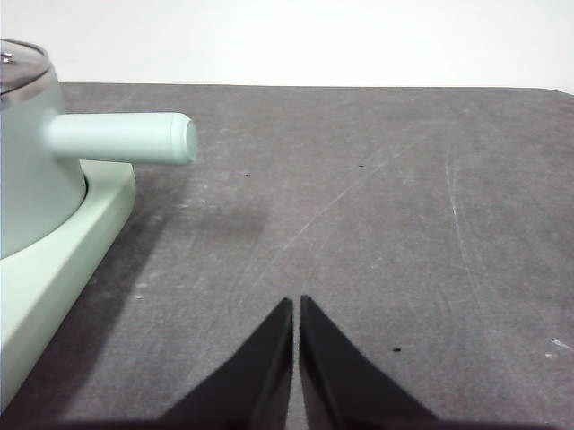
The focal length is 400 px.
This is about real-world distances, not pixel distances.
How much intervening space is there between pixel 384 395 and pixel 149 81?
706 mm

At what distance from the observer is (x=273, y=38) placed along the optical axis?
0.638m

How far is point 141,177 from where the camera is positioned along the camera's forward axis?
0.418 m

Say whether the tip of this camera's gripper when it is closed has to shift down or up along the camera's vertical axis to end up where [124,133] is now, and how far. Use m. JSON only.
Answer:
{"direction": "up", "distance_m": 0.075}

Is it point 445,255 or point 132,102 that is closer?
point 445,255

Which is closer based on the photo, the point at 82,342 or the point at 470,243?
the point at 82,342

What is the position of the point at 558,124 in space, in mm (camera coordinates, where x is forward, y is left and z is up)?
(542, -352, 119)

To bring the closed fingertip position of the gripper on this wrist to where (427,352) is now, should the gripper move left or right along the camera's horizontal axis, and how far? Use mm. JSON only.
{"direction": "right", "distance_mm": 79}

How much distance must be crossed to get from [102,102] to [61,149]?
41.0cm

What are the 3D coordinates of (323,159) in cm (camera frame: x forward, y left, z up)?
(45.6, -3.3, 6.2)

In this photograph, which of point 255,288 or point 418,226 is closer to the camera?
point 255,288

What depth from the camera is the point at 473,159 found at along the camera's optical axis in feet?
1.504

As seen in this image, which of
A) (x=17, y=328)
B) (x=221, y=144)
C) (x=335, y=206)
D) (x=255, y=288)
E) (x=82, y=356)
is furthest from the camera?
(x=221, y=144)

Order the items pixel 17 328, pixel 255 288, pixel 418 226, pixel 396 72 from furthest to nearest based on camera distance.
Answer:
pixel 396 72 → pixel 418 226 → pixel 255 288 → pixel 17 328

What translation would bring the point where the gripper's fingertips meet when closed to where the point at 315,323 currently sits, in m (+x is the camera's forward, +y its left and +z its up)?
(-0.022, -0.004, 0.002)

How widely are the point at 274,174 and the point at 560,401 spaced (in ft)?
0.989

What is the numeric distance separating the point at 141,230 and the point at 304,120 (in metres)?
0.290

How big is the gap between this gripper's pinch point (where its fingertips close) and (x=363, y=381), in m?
0.048

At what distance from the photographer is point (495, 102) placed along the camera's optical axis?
2.005ft

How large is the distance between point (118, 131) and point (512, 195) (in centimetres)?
35.2

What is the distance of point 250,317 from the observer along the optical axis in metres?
0.266

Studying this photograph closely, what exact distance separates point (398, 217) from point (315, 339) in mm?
284

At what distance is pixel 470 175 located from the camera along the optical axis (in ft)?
1.398

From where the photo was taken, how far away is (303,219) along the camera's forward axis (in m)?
0.358

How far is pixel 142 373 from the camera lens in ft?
0.760

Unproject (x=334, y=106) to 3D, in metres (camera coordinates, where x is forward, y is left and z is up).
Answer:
(0.599, -0.059, 0.160)

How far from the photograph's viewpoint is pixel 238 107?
591mm
